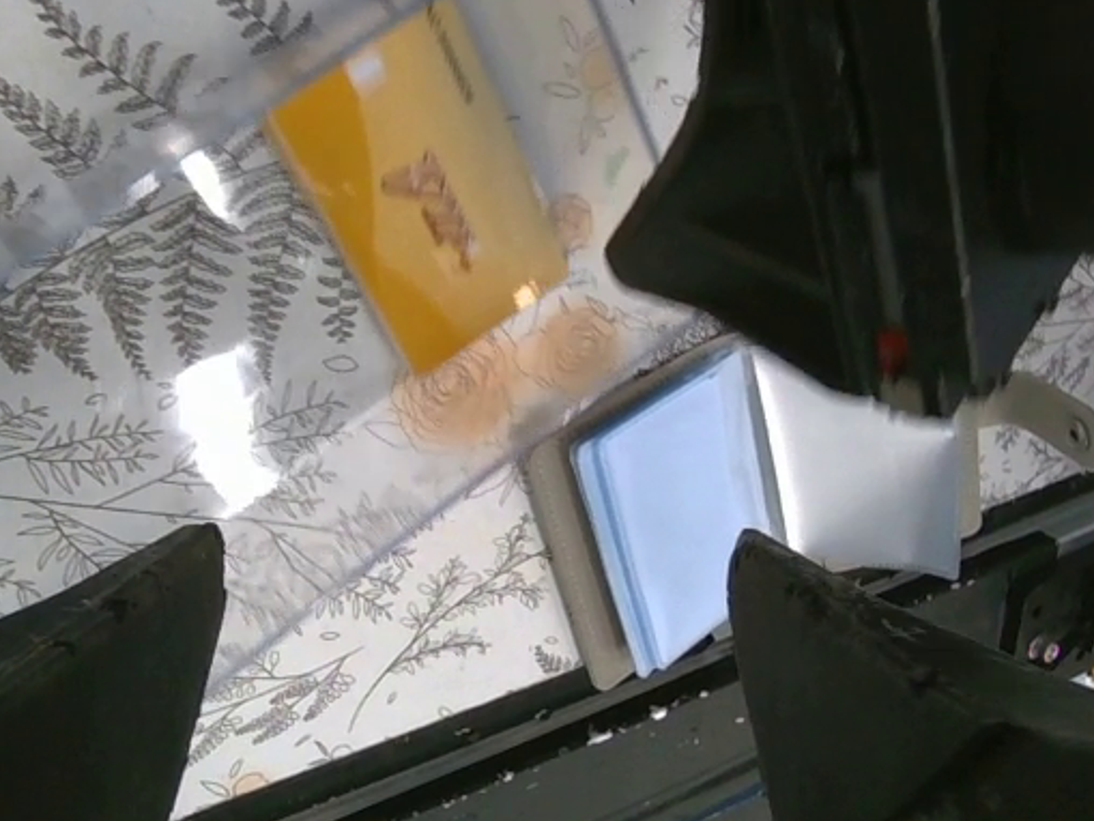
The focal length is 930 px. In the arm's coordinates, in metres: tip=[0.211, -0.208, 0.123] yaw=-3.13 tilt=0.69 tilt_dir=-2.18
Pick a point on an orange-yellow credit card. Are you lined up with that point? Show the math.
Orange-yellow credit card: at (392, 130)
Where the gripper would land, going straight down: (286, 374)
Gap right in the image ≈ 0.029 m
Gap up in the image ≈ 0.062 m
Image right, in the arm's axes = (cos(yaw), sin(yaw)) = (cos(-3.13), sin(-3.13)) = (-1.000, -0.012)
Image up, in the arm's axes = (-sin(yaw), cos(yaw)) = (0.012, -1.000)
Move = gap right * image right + gap up * image up = 0.029 * (-1.000, -0.012) + 0.062 * (0.012, -1.000) = (-0.028, -0.062) m
New position = tip + move = (0.211, -0.208) + (-0.028, -0.062) = (0.183, -0.270) m
Length of the move = sqrt((-0.028)^2 + (-0.062)^2) = 0.068 m
Lined up (within 0.02 m)? 0.068 >= 0.02, so no
